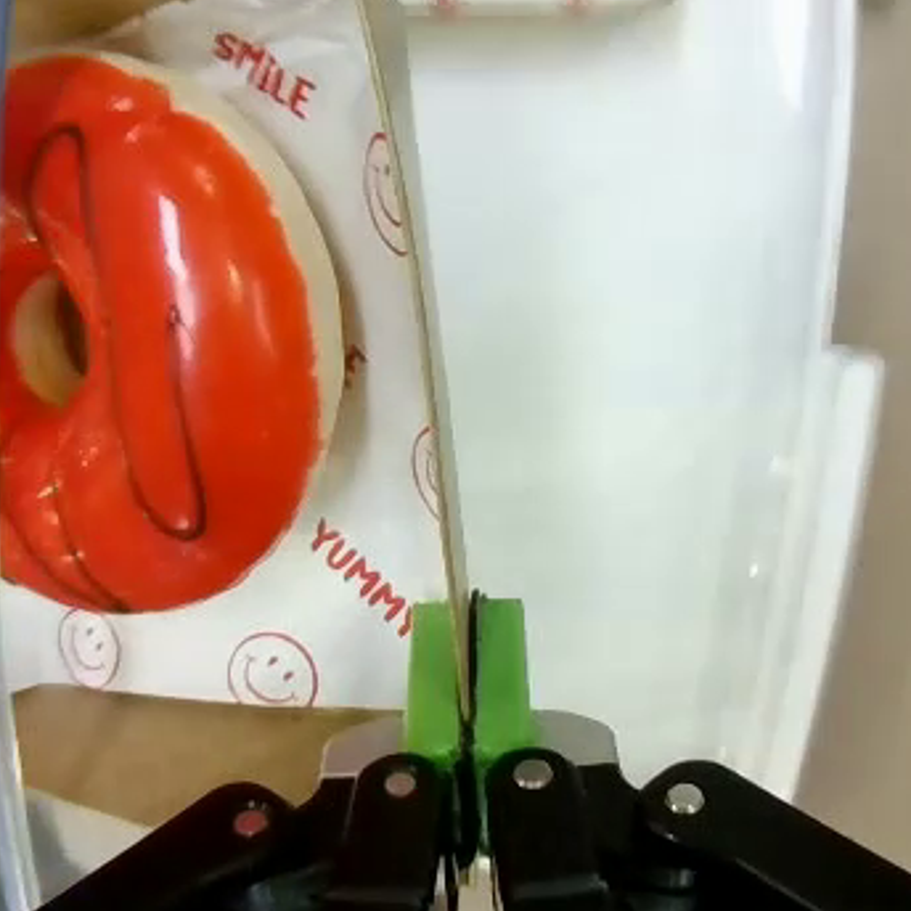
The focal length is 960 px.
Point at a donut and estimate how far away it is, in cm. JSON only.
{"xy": [170, 337], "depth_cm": 12.1}
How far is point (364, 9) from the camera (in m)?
0.121
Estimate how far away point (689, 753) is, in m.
0.278
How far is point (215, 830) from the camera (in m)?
0.092
